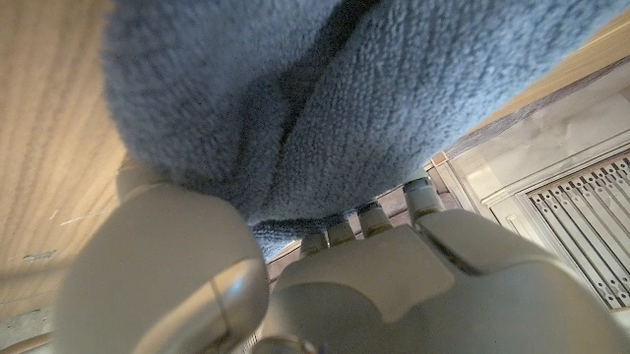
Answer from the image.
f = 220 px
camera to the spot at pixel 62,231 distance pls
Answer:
approx. 0.172m
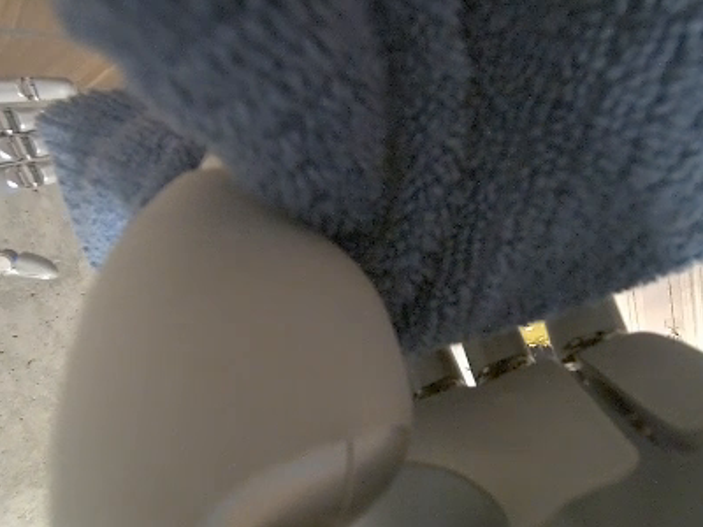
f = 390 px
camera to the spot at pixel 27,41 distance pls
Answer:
approx. 0.545m
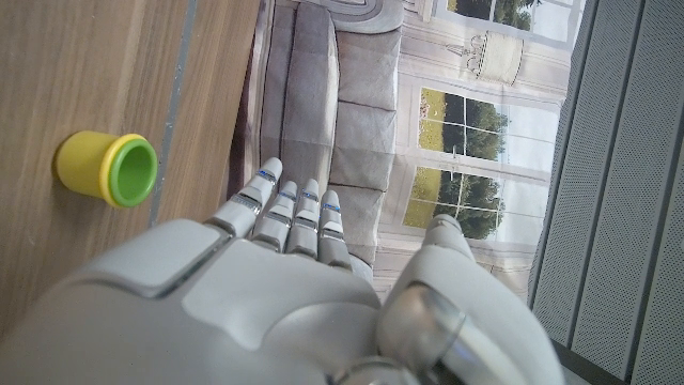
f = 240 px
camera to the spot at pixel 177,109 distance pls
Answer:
approx. 0.295m
